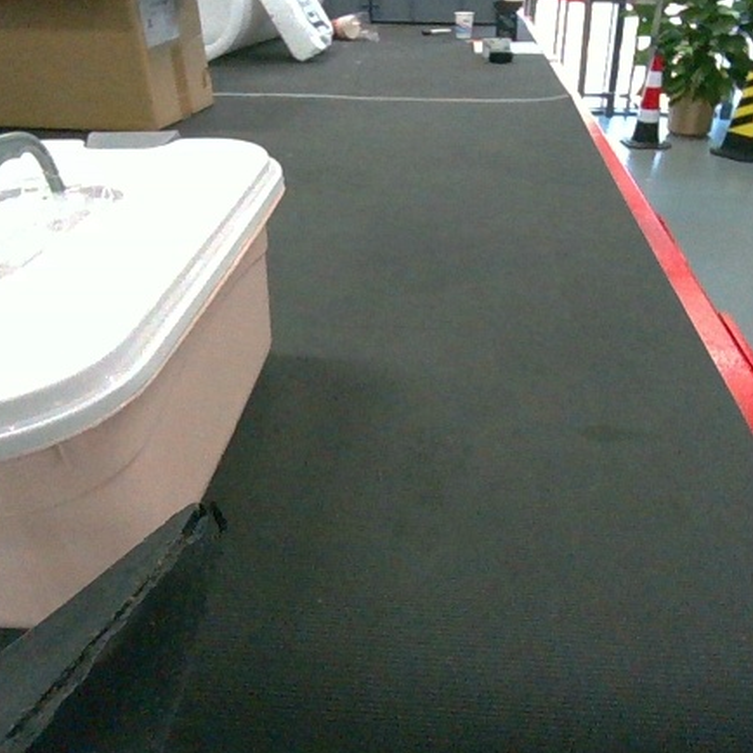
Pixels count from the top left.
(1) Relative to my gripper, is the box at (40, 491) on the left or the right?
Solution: left
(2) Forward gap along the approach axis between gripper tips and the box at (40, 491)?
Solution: ~129 mm
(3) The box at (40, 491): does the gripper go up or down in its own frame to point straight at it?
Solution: down
